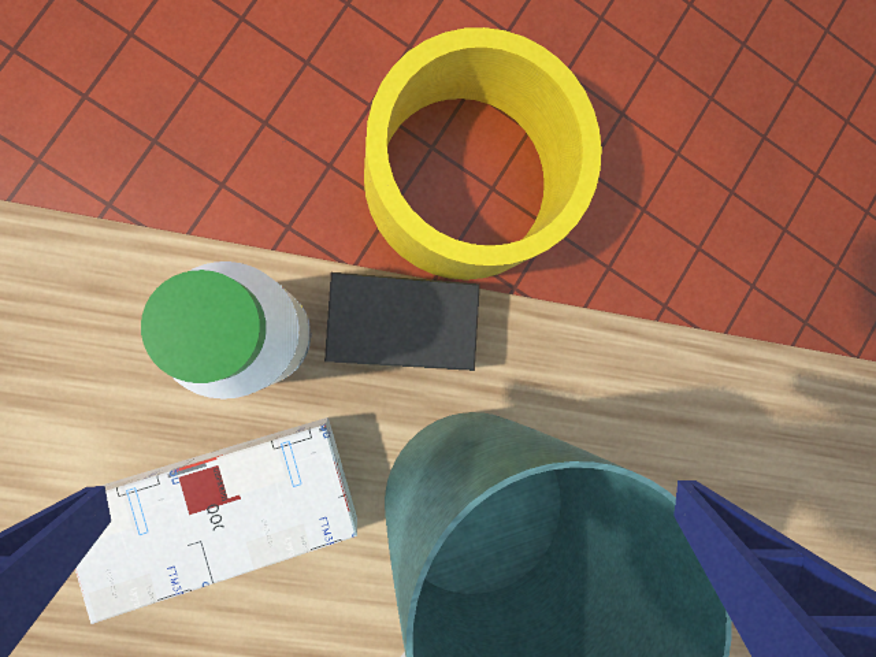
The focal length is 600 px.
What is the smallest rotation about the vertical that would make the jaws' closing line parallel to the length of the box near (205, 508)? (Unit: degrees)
Roughly 15°
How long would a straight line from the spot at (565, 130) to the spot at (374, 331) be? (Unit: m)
Roughly 0.11 m
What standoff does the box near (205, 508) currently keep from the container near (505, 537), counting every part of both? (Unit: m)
Roughly 0.01 m
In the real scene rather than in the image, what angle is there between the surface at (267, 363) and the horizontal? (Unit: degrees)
Roughly 67°
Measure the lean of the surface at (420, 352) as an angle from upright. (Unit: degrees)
Roughly 90°
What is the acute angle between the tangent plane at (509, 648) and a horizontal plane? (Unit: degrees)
Roughly 89°
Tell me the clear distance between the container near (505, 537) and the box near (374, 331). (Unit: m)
Roughly 0.02 m
